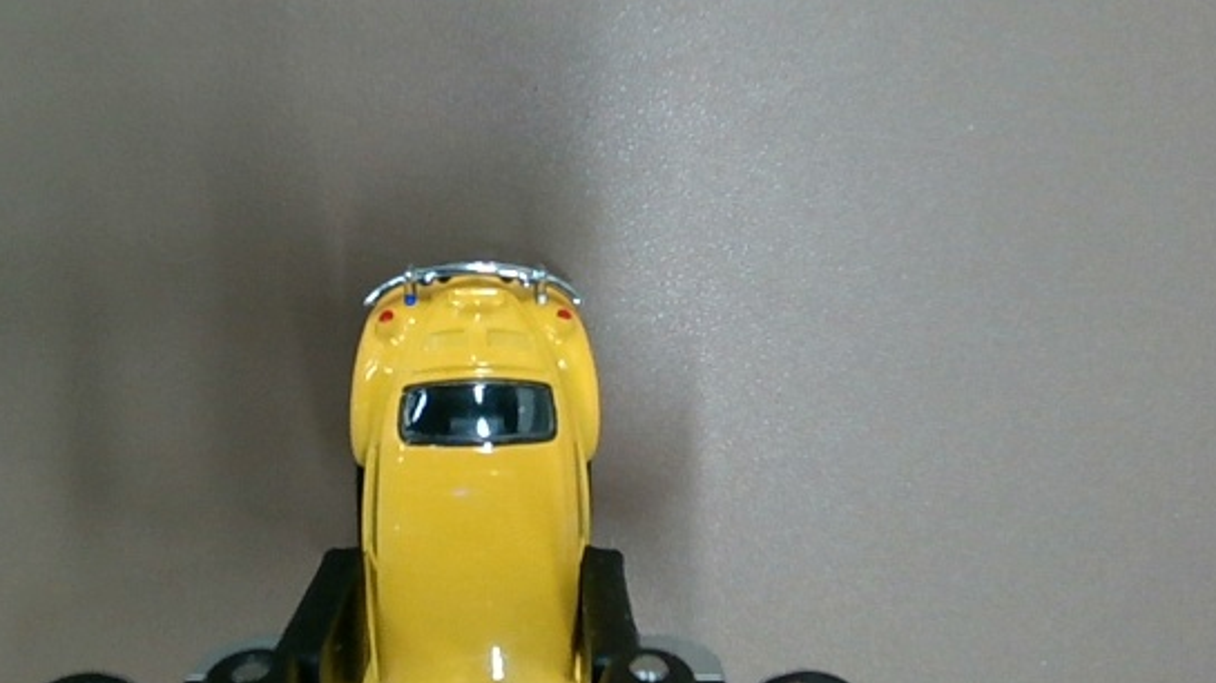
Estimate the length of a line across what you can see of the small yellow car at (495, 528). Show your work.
True size: about 3.7 cm
Endpoints: (362, 528), (587, 528)
Size in pixels = 587 - 362 = 225 px
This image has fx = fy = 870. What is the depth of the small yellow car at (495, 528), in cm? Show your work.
Depth = focal length * true size / size in pixels = 870 * 3.7 / 225 = 14.3 cm
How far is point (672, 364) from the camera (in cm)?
17.4
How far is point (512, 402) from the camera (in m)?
0.143
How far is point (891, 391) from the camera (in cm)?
17.5
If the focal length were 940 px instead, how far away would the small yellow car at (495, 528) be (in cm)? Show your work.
Depth = focal length * true size / size in pixels = 940 * 3.7 / 225 = 15.5 cm
